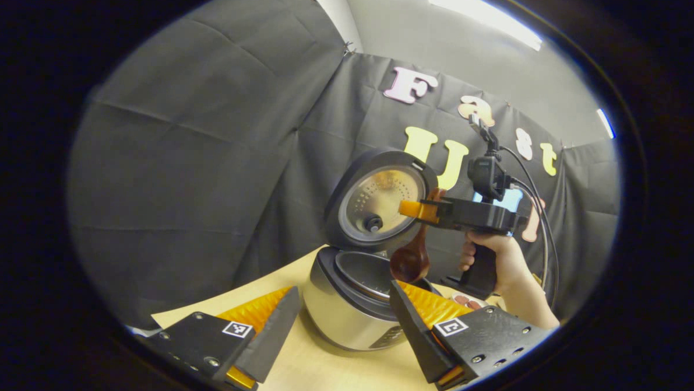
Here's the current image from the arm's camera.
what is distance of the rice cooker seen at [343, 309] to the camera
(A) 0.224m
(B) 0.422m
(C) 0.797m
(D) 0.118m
(A)
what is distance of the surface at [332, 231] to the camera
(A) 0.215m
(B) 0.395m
(B)
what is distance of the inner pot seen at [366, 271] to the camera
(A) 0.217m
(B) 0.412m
(B)
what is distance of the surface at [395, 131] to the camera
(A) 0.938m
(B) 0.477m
(A)
